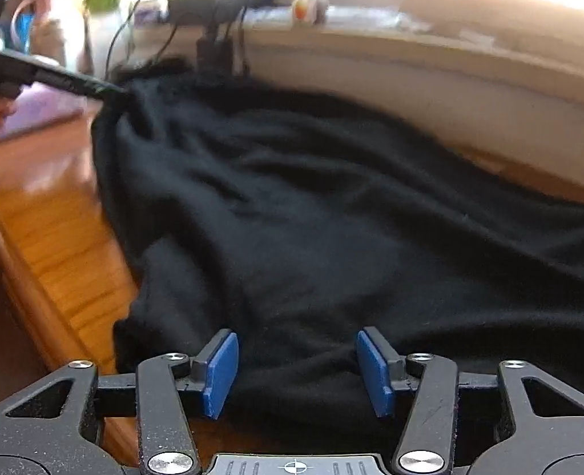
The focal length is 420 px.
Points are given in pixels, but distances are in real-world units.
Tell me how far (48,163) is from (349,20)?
41.0 cm

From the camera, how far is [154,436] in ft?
0.210

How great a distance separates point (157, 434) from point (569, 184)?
0.451 meters

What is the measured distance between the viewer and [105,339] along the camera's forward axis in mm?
205

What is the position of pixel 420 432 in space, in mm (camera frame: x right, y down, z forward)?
(22, 34, 66)

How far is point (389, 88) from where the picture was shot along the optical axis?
18.78 inches

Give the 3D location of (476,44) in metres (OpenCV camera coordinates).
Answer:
(0.215, -0.228, 0.428)

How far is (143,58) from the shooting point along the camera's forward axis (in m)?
0.686

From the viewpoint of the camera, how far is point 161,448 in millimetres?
61

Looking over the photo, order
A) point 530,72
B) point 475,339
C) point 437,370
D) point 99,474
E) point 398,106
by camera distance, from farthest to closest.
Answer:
point 398,106
point 530,72
point 475,339
point 437,370
point 99,474

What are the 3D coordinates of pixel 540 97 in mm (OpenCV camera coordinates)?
(253, -145, 364)

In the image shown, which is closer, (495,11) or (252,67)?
(495,11)

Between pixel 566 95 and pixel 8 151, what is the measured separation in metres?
0.661

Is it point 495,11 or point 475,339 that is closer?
point 475,339

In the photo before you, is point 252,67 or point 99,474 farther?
point 252,67

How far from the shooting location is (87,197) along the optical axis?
0.350m

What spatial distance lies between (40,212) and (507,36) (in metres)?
0.533

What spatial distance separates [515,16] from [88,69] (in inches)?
28.60

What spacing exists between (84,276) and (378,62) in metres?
0.397

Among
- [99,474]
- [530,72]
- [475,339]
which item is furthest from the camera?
[530,72]

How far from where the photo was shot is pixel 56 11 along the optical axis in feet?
2.189

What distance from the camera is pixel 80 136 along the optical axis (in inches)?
19.50

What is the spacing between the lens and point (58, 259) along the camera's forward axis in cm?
26.9
